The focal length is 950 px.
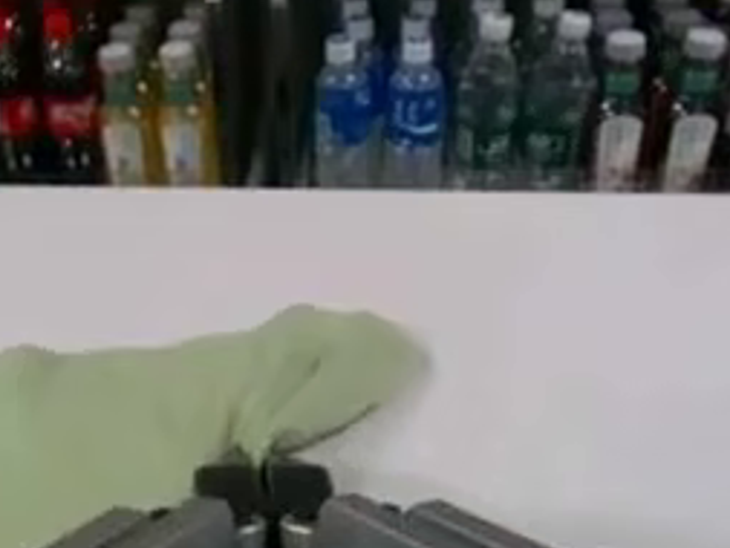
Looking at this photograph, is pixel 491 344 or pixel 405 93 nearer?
pixel 491 344

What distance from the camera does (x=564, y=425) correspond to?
24.5 centimetres

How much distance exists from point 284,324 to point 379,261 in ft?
0.143

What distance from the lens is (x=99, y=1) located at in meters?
1.123

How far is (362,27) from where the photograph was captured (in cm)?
108.8

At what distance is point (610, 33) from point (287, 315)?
2.831ft

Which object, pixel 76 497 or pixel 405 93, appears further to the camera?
pixel 405 93

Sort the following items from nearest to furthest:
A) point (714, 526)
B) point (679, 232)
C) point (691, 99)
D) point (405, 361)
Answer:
point (714, 526) < point (405, 361) < point (679, 232) < point (691, 99)

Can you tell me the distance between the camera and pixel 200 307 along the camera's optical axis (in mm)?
280

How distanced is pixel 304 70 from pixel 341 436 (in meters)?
0.828

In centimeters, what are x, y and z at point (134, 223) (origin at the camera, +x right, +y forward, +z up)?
(-7.9, 31.5, 1.7)

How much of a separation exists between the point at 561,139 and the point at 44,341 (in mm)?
896

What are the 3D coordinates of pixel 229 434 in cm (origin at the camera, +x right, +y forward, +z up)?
(-3.6, 24.6, -4.2)

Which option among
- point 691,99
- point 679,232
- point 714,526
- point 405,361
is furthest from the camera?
point 691,99

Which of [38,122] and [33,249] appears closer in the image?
[33,249]

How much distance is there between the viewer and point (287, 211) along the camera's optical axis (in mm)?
322

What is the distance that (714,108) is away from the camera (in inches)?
41.77

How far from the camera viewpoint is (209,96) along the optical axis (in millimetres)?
1095

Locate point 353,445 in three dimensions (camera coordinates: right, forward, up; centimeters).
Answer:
(-0.4, 23.8, -4.3)

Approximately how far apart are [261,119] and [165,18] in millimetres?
232

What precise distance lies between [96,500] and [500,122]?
0.885 meters

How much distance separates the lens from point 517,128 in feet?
3.615

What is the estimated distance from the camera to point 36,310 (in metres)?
0.278
